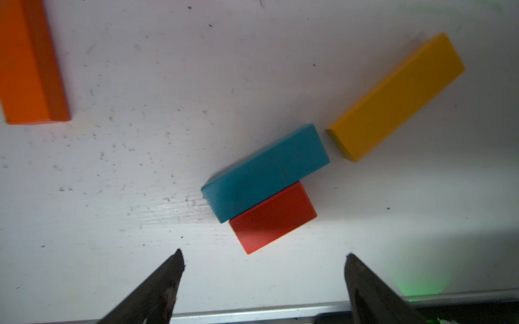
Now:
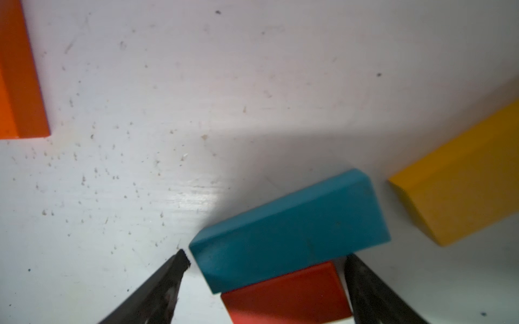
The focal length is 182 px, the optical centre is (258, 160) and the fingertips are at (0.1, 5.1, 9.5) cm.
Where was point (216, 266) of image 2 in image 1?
[222, 200]
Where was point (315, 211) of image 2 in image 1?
[284, 149]
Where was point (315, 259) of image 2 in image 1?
[288, 182]
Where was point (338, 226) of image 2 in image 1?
[299, 157]
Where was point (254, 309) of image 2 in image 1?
[253, 226]
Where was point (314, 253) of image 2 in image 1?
[286, 178]
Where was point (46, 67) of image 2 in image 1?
[68, 64]
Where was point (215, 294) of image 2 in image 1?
[223, 222]
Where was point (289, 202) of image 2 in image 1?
[267, 148]
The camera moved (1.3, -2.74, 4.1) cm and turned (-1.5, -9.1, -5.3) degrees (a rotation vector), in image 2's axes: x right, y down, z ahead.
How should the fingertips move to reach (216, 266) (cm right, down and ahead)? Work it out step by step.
Same point in image 1: (222, 200)
Lens distortion: small
Without the rotation = (222, 200) rotated by (1.5, 9.1, 5.3) degrees = (248, 192)
Disparity in y = 192 - 266 = -74 px
Pixels from centre = 192 - 160 = 32 px
Depth = (focal length · move down - pixels from centre · move ahead) / disparity = (182 · (-2.74) - 32 · 4.1) / (-74) = (-498.68 - 131.2) / (-74) = -629.88 / (-74) = 8.5 cm
Right of the camera ≈ -2.0 cm
Down from the camera ≈ 4.6 cm
From the fingertips = (right, down, depth) - fingertips = (-2.0, 4.6, 8.5) - (0.1, 5.1, 9.5) = (-2.1, -0.5, -1.0) cm
Between the fingers? maybe
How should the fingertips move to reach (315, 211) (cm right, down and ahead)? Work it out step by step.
Same point in image 1: (284, 149)
Lens distortion: small
Without the rotation = (284, 149) rotated by (1.5, 9.1, 5.3) degrees = (316, 148)
Disparity in y = 148 - 211 = -63 px
Pixels from centre = 148 - 160 = -12 px
Depth = (focal length · move down - pixels from centre · move ahead) / disparity = (182 · (-2.74) - (-12) · 4.1) / (-63) = (-498.68 - (-49.2)) / (-63) = -449.48 / (-63) = 7.1 cm
Right of the camera ≈ 2.3 cm
Down from the camera ≈ 1.8 cm
From the fingertips = (right, down, depth) - fingertips = (2.3, 1.8, 7.1) - (0.1, 5.1, 9.5) = (2.2, -3.3, -2.4) cm
Between the fingers? no
